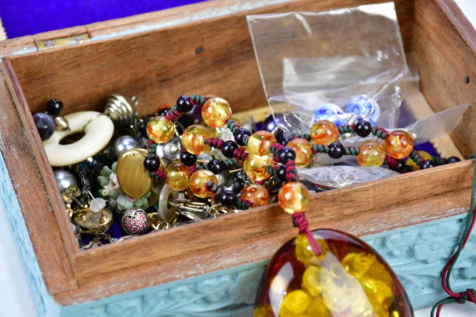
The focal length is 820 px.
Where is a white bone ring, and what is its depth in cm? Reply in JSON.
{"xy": [82, 145], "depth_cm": 32.1}
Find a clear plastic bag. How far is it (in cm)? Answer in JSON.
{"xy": [344, 175], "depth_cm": 30.9}
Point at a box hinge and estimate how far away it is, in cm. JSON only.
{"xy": [62, 41], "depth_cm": 33.2}
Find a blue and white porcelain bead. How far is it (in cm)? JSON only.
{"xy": [330, 114], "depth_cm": 33.4}
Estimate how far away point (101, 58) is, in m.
0.33
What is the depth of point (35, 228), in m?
0.27
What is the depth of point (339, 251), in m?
0.26
